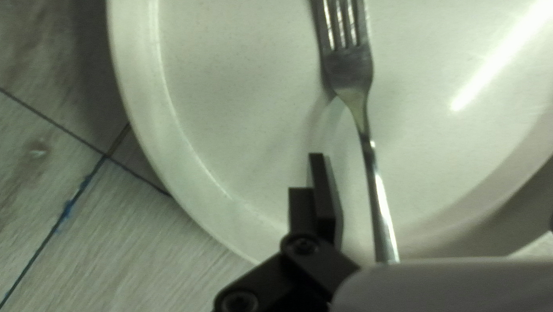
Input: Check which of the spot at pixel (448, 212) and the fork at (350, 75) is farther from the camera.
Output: the spot at pixel (448, 212)
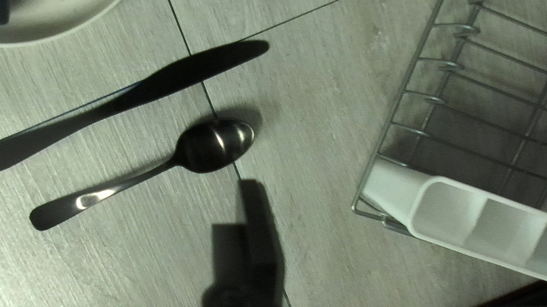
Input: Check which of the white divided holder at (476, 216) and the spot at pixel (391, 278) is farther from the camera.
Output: the spot at pixel (391, 278)
